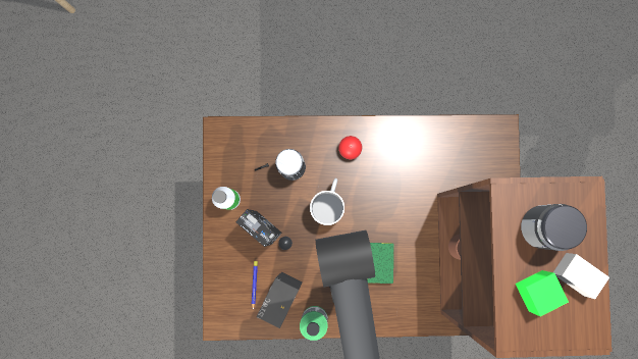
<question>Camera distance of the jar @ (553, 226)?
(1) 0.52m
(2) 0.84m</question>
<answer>(2)</answer>
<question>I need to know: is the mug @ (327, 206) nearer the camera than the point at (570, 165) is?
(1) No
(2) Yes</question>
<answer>(2)</answer>
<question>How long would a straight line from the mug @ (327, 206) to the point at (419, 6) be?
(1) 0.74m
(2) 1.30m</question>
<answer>(2)</answer>
